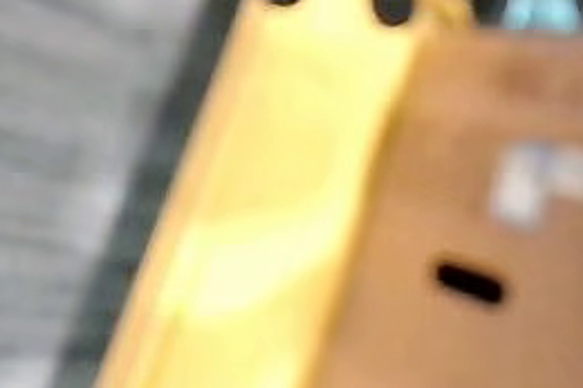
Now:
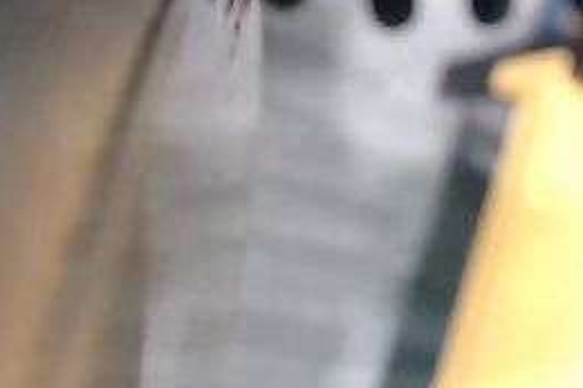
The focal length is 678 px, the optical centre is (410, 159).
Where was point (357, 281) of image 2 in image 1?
[108, 101]
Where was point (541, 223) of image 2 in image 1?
[295, 41]
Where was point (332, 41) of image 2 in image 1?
out of view
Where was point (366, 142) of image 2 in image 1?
out of view
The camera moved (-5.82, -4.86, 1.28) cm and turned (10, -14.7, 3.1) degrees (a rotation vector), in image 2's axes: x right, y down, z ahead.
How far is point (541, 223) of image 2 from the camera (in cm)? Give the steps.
In image 1: (295, 41)
Lens distortion: small
Corrected for the turn = (295, 41) rotated by (-10, 14.7, -3.1) degrees = (468, 163)
Shift in x = 468 - 541 = -73 px
Pixels from centre = 468 - 410 = 58 px
Depth = (focal length * move right - pixels from centre * move ahead) / shift = (678 * (-5.82) - 58 * 1.28) / (-73) = (-3945.96 - 74.24) / (-73) = -4020.2 / (-73) = 55.1 cm
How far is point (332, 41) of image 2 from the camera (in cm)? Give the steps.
In image 1: out of view, so can't triangulate
Depth by eye ≈ 66.3 cm
